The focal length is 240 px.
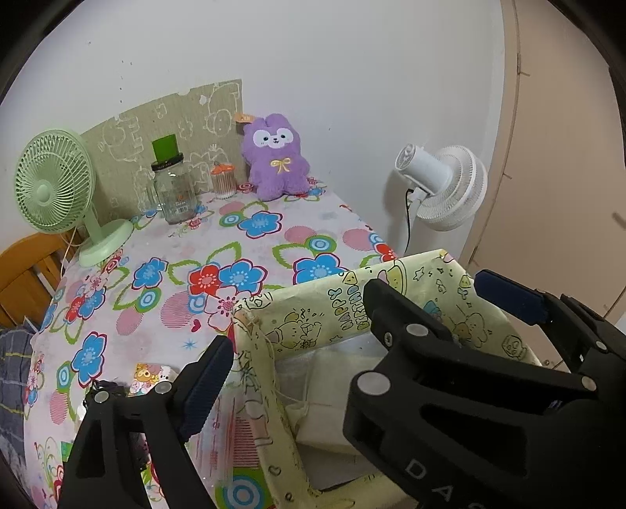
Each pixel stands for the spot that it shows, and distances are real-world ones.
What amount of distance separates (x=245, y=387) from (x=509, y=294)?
162 mm

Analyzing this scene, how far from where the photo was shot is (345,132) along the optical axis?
1.966 feet

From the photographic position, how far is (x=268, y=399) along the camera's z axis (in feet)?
0.429

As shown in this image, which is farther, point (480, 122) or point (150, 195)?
point (480, 122)

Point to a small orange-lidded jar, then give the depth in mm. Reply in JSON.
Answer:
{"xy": [224, 180], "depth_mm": 490}

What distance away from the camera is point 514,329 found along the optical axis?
0.445 feet

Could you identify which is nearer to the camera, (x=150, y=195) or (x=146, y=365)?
(x=146, y=365)

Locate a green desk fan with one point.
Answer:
(55, 188)

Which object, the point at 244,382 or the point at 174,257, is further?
the point at 174,257

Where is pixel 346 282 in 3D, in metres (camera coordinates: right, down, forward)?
(0.024, 0.006, 0.184)

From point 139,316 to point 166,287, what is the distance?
0.206ft

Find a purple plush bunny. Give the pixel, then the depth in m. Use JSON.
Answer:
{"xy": [276, 157], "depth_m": 0.462}

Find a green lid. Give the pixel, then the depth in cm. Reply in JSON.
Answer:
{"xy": [166, 148], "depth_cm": 35.2}

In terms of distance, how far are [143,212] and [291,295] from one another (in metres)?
0.589

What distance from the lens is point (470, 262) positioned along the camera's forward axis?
3.700 ft

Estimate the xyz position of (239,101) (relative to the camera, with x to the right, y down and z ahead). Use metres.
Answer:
(-0.181, -0.413, 0.446)

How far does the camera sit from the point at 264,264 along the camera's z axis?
34.4 centimetres

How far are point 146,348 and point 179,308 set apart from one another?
0.072 metres

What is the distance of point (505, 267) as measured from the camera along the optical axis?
0.894m

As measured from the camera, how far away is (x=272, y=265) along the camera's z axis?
1.121 ft

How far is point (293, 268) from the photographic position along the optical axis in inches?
13.23

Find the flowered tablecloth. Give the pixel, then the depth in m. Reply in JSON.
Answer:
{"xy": [274, 243], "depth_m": 0.381}

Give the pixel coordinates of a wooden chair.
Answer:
(24, 270)
